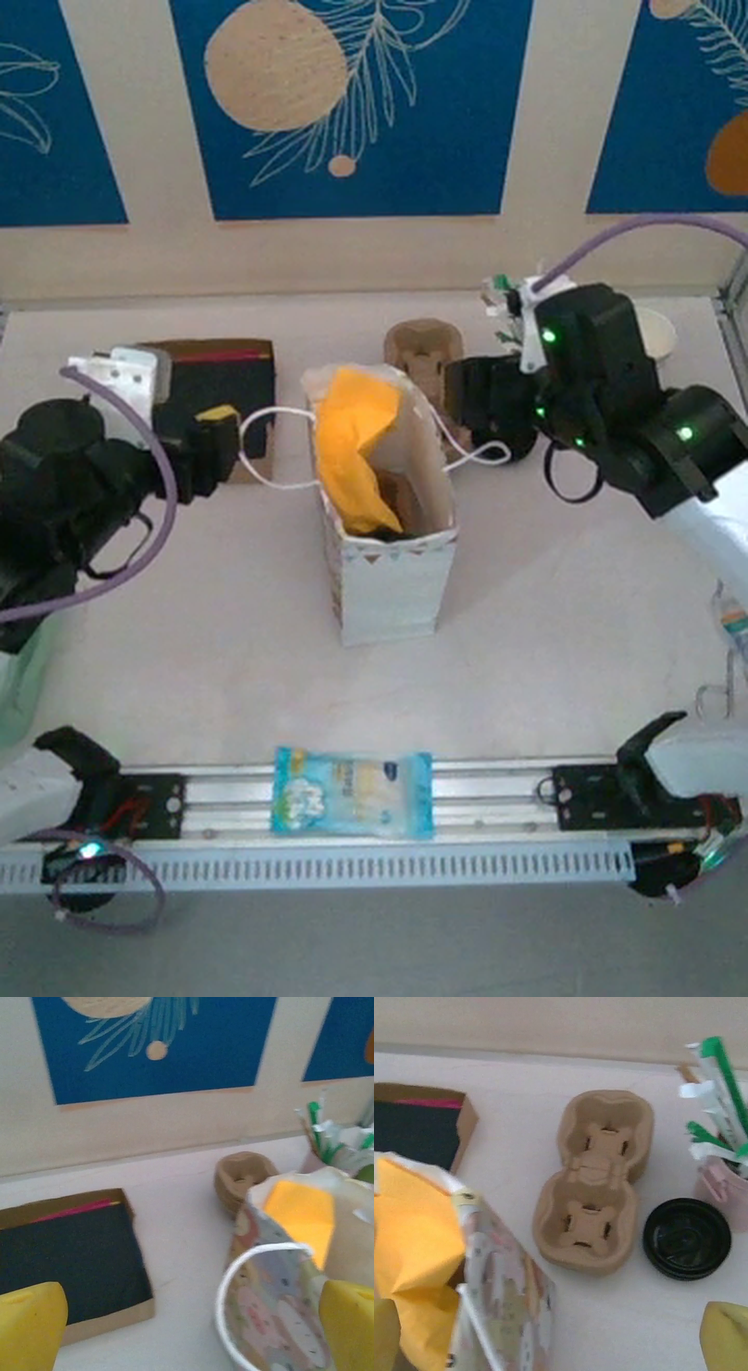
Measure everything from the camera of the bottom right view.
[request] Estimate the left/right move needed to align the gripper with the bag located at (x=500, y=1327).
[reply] Left by 1.1 inches
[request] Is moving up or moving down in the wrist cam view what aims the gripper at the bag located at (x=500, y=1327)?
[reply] Down
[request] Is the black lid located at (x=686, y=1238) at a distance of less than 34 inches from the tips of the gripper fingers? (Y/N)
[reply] Y
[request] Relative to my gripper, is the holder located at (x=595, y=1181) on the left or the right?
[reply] Right
